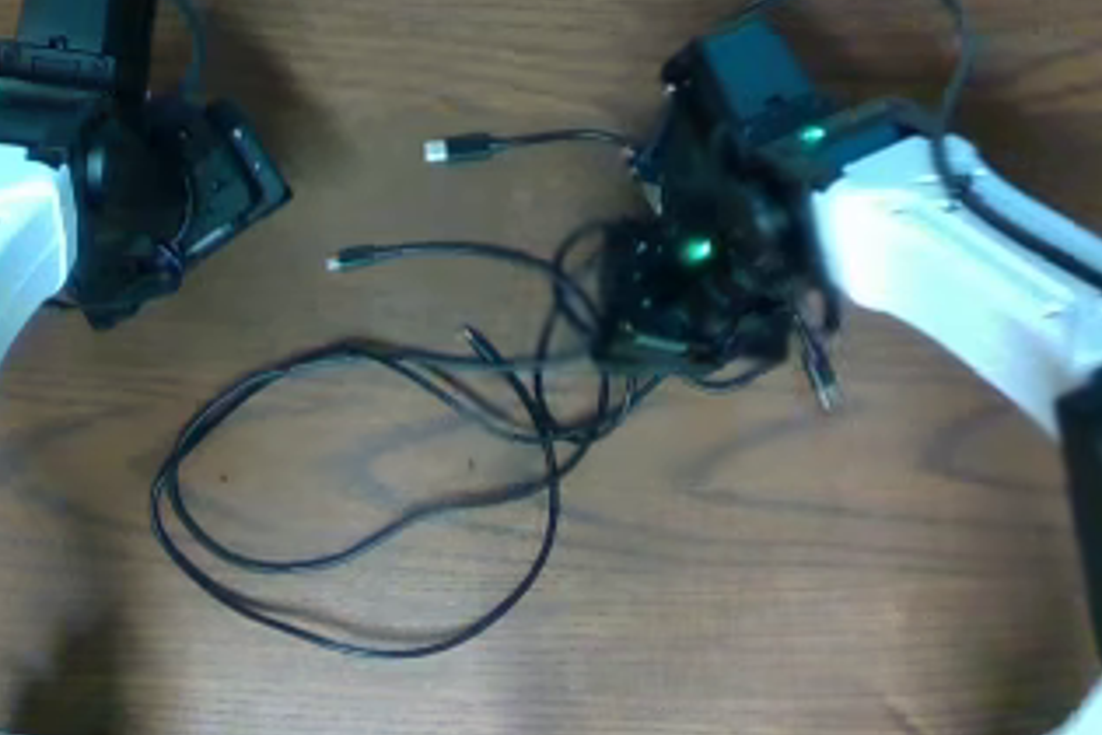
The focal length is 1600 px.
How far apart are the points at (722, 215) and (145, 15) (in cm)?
29.4
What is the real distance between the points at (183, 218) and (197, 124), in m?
0.050
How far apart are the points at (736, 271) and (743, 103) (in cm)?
8.6
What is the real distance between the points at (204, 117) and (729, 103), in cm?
25.3
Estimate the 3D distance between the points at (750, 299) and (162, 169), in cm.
28.7
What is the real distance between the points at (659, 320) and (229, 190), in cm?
22.4
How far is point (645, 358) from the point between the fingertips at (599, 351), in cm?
8.1
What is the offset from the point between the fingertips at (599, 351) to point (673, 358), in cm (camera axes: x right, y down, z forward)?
2.7, -0.3, -8.3
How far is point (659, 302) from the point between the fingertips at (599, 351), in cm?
10.3
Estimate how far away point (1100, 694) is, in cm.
58.3
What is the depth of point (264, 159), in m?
0.798
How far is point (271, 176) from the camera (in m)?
0.796
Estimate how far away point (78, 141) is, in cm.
61.0
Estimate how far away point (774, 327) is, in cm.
83.4
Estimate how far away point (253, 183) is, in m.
0.798
